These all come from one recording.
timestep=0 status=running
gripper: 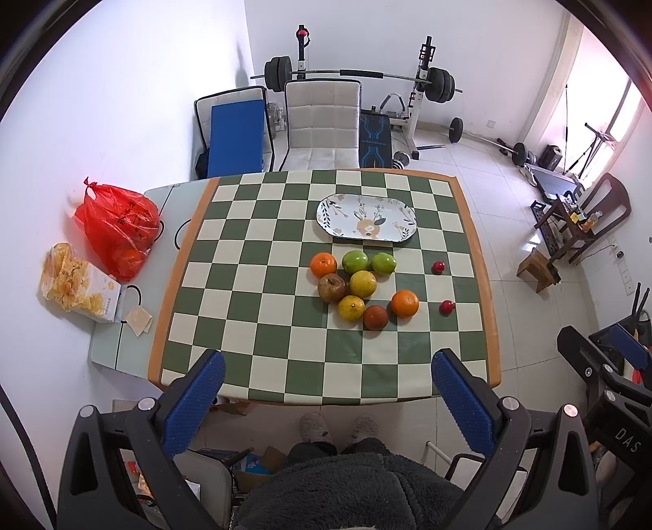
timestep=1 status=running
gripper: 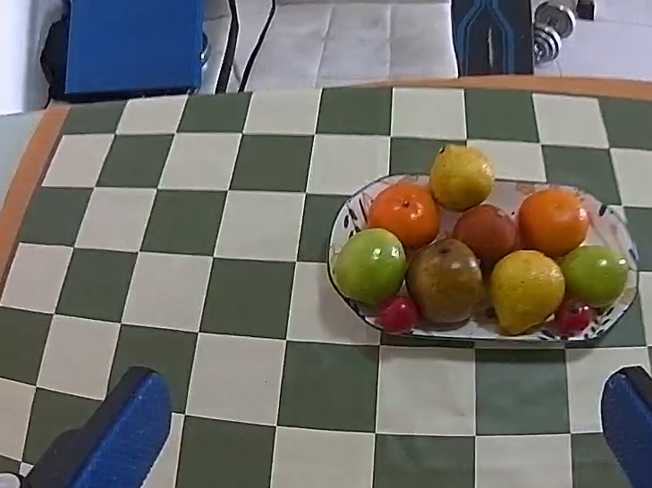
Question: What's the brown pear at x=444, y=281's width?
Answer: 5.8 cm.

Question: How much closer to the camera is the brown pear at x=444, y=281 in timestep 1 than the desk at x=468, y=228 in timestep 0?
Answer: 26.7 cm.

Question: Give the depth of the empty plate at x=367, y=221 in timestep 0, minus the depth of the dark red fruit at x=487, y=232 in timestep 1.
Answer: 23.4 cm.

